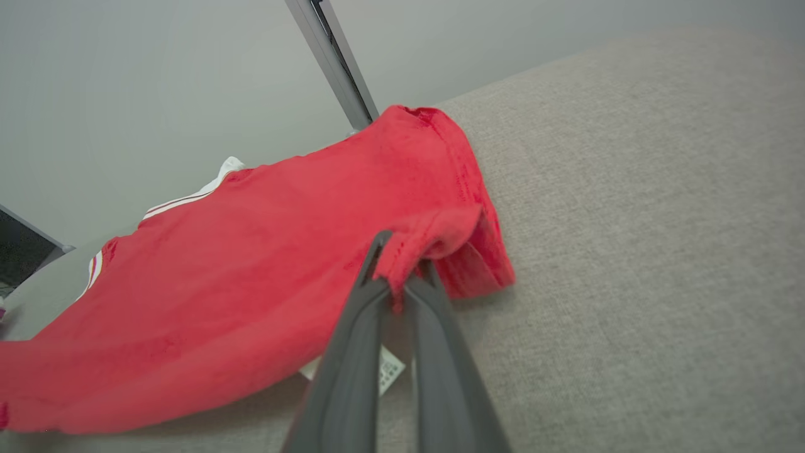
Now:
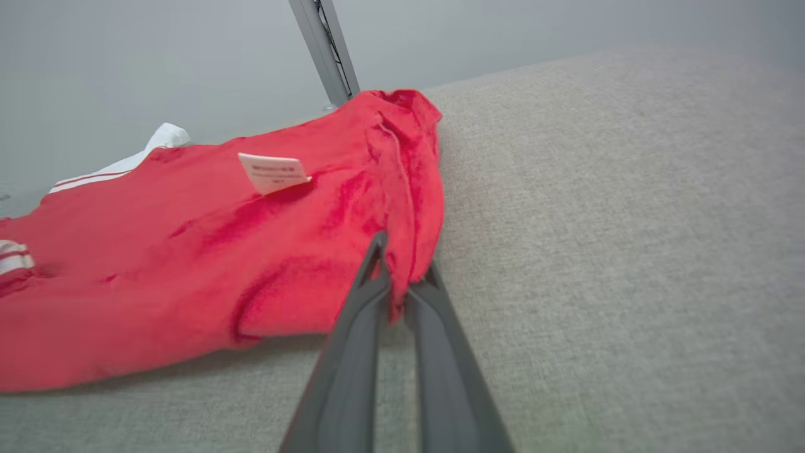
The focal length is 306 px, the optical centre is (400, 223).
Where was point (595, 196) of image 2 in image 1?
[599, 171]
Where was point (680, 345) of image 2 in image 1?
[679, 276]
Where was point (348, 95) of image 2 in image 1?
[368, 118]
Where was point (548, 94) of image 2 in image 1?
[550, 91]
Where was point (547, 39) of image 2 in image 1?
[547, 40]
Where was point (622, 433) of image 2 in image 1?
[637, 346]
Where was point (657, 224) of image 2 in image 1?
[653, 186]
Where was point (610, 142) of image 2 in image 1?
[608, 125]
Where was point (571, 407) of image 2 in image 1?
[593, 332]
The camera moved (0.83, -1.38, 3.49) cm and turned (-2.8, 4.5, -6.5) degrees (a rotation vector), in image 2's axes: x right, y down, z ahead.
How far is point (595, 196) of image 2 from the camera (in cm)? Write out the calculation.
In image 1: (599, 171)
Lens distortion: small
Without the rotation = (599, 171) rotated by (2.8, -4.5, 6.5) degrees = (573, 179)
Shift in x = 573 - 595 = -22 px
Pixels from centre = 573 - 400 = 173 px
Depth = (focal length * move right - pixels from centre * move ahead) / shift = (306 * 0.83 - 173 * 3.49) / (-22) = (253.98 - 603.77) / (-22) = -349.79 / (-22) = 15.9 cm
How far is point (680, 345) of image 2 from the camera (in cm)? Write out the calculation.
In image 1: (679, 276)
Lens distortion: too large to triangulate
Estimated depth ~ 10.5 cm
